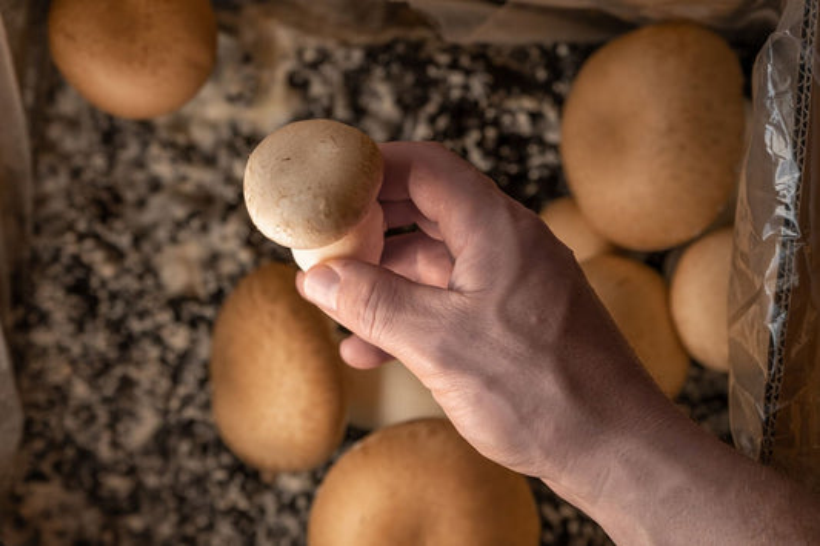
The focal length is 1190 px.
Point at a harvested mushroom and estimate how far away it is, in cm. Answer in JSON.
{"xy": [654, 134], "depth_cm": 51.0}
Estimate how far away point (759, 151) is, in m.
0.474
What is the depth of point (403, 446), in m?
0.514
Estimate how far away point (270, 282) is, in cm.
53.6
